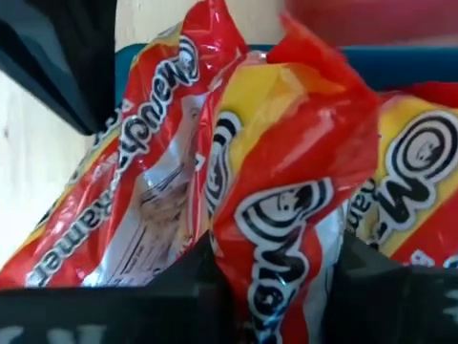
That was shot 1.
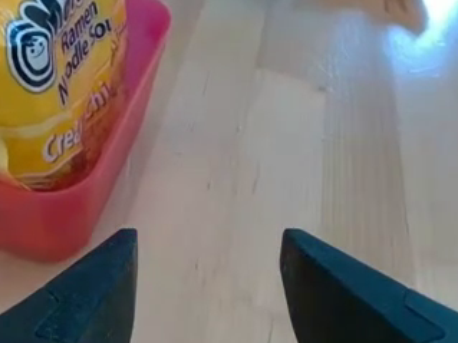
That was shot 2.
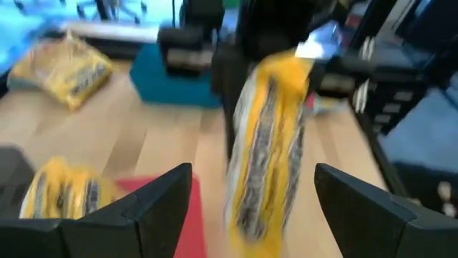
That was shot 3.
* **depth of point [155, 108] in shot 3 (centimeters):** 47
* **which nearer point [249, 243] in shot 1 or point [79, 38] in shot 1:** point [249, 243] in shot 1
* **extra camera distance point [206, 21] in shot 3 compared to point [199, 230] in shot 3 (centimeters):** 16
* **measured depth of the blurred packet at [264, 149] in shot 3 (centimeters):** 13
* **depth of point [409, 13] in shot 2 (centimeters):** 40
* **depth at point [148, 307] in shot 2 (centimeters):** 20
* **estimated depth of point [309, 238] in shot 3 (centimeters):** 33
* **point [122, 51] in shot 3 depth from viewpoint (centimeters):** 56
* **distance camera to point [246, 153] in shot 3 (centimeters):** 13
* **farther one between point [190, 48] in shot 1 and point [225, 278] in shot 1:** point [190, 48] in shot 1
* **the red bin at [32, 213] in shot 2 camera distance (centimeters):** 16
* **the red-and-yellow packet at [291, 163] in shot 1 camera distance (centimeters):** 6
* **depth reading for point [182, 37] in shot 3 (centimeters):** 19
